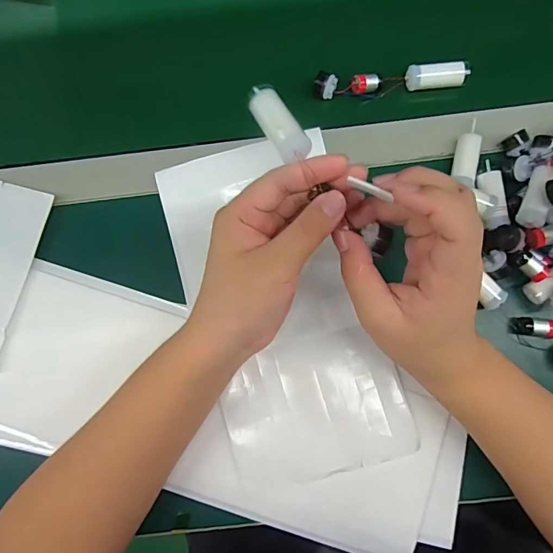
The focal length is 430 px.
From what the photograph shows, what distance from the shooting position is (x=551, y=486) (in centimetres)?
29.8

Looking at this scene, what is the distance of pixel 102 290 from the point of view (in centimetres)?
38.1

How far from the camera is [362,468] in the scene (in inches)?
13.97

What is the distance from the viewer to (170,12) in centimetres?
53.3

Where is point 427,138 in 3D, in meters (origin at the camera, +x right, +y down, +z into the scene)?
(0.135, -0.123, 0.388)

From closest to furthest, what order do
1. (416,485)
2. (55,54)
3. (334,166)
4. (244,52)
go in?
(334,166)
(416,485)
(55,54)
(244,52)

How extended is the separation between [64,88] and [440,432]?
50.5 centimetres

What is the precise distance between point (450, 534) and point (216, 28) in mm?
619

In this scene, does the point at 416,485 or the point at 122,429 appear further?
the point at 416,485

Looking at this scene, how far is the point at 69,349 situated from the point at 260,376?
0.170 m

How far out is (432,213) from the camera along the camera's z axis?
0.223 m

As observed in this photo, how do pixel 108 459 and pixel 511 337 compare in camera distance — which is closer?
pixel 108 459

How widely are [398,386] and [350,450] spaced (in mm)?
67

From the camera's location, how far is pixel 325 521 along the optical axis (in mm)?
352

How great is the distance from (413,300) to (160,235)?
0.229 m

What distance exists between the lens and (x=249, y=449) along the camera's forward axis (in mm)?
355

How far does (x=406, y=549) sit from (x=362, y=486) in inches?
2.44

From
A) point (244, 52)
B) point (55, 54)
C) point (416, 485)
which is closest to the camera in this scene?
point (416, 485)

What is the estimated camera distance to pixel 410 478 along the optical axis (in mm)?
354

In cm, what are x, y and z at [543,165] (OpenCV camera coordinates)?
(22.0, -9.1, 36.0)

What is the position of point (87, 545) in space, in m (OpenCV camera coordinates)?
(-0.125, 0.178, 0.279)

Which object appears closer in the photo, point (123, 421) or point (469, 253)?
point (469, 253)

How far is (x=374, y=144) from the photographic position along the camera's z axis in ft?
1.275
